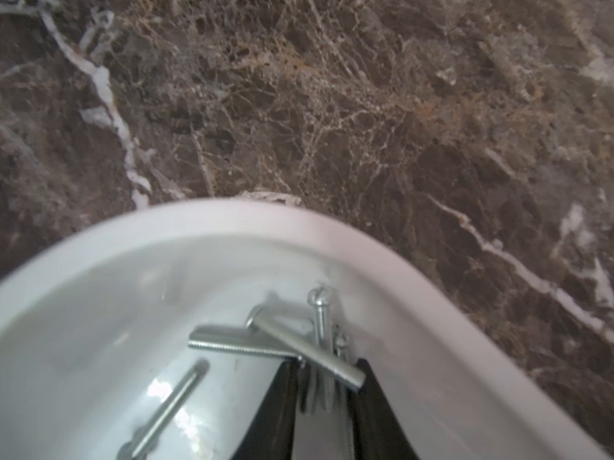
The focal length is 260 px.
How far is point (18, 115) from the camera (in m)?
0.106
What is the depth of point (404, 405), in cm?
9.6
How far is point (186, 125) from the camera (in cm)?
11.1
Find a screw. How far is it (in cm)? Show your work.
Pixel: (347, 373)
Edge pixels: (250, 314), (363, 383)
Apparent size = √((363 - 250)² + (383 - 314)²) = 132 px
Actual size ≈ 4.6 cm
Distance from the camera = focal length · actual size / apparent size = 260 · 4.6 / 132 = 9.1 cm
